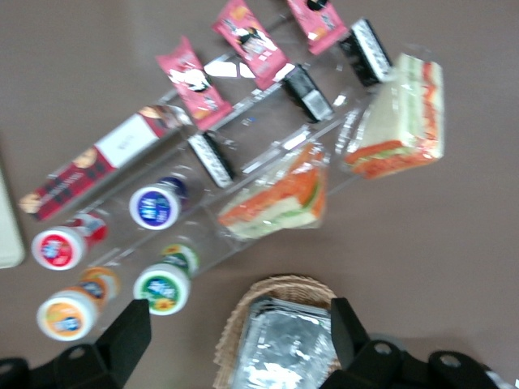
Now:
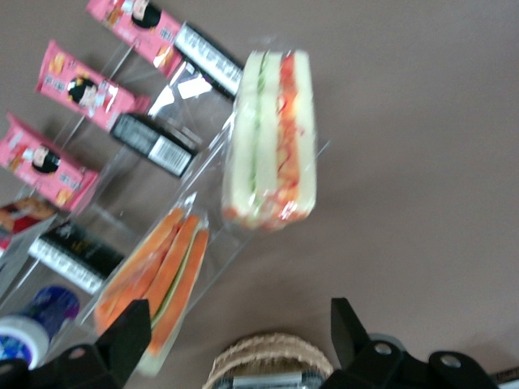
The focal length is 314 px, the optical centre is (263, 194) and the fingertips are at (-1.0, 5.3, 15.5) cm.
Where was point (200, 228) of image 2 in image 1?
[323, 162]
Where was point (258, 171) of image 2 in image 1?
[413, 124]
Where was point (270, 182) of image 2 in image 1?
[421, 133]
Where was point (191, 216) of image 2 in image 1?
[320, 152]
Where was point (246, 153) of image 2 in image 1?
[406, 112]
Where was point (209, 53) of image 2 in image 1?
[373, 45]
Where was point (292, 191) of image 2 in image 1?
[432, 142]
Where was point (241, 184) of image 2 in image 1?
[405, 128]
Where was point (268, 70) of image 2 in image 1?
[416, 68]
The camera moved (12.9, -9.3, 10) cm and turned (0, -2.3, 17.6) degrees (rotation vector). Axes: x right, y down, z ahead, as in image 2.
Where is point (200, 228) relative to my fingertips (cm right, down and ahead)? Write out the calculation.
In image 1: (323, 162)
Lens distortion: small
Corrected for the turn = (323, 162) rotated by (0, 2.3, -17.6) degrees = (323, 143)
Shift in x = 323 − 200 = 123 px
Pixels from centre = 323 − 263 = 60 px
Depth = (focal length × move right − pixels from centre × move ahead) ÷ shift = (314 × 12.9 − 60 × 10) ÷ 123 = (4050.6 − 600) ÷ 123 = 3450.6 ÷ 123 = 28.1 cm
Right of the camera = (x − centre x) × depth ÷ focal length = (200 − 263) × 28.1 ÷ 314 = -5.6 cm
Down from the camera = (y − centre y) × depth ÷ focal length = (228 − 194) × 28.1 ÷ 314 = 3.0 cm
From the fingertips = (right, down, depth) − fingertips = (-5.6, 3.0, 28.1) − (-1.0, 5.3, 15.5) = (-4.6, -2.3, 12.6) cm
Between the fingers? no
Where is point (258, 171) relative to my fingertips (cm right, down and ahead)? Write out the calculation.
In image 1: (413, 124)
Lens distortion: small
Corrected for the turn = (413, 124) rotated by (0, 2.3, -17.6) degrees = (400, 78)
Shift in x = 400 − 258 = 142 px
Pixels from centre = 400 − 263 = 137 px
Depth = (focal length × move right − pixels from centre × move ahead) ÷ shift = (314 × 12.9 − 137 × 10) ÷ 142 = (4050.6 − 1370) ÷ 142 = 2680.6 ÷ 142 = 18.9 cm
Right of the camera = (x − centre x) × depth ÷ focal length = (258 − 263) × 18.9 ÷ 314 = -0.3 cm
Down from the camera = (y − centre y) × depth ÷ focal length = (171 − 194) × 18.9 ÷ 314 = -1.4 cm
From the fingertips = (right, down, depth) − fingertips = (-0.3, -1.4, 18.9) − (-1.0, 5.3, 15.5) = (0.7, -6.7, 3.4) cm
Between the fingers? no
